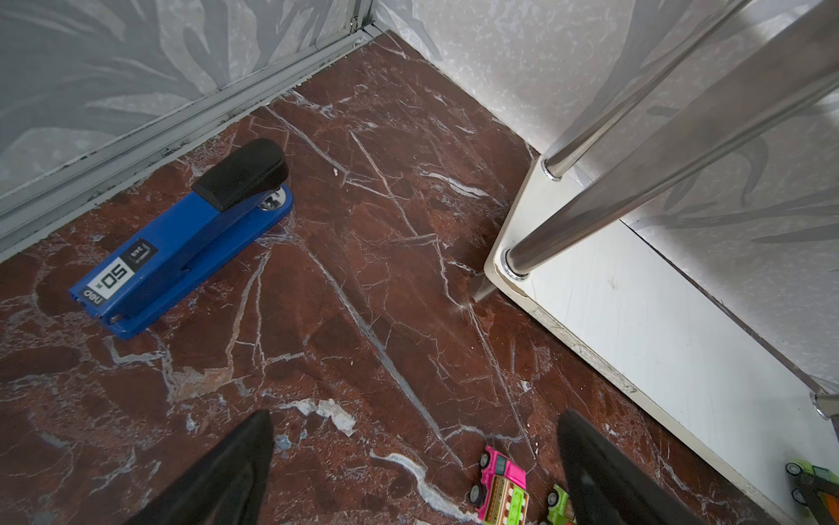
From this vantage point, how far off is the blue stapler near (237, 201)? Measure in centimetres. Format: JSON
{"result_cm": 20.2}

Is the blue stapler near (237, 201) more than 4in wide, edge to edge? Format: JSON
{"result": false}

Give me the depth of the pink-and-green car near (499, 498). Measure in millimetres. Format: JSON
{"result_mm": 210}

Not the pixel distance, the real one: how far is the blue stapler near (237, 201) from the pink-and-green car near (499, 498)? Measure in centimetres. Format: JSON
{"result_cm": 26.8}

